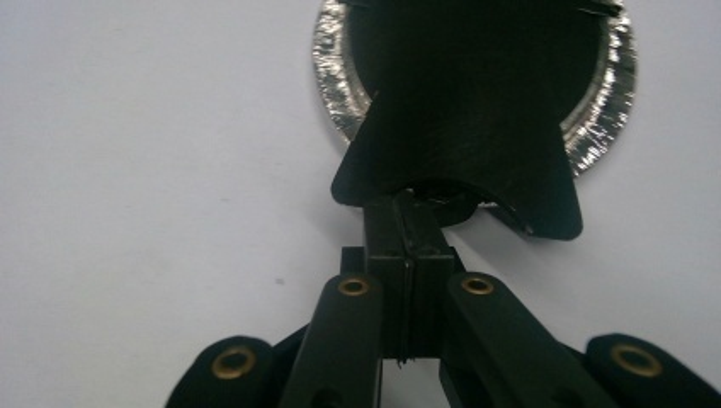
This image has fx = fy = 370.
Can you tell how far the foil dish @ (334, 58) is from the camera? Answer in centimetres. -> 13 centimetres, roughly.
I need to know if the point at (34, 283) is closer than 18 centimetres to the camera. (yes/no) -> yes
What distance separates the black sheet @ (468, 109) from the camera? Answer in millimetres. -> Roughly 101 millimetres.
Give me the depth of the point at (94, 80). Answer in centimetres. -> I'd say 15 centimetres.
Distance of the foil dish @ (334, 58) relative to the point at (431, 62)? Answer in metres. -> approx 0.04 metres
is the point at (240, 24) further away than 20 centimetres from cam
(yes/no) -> no
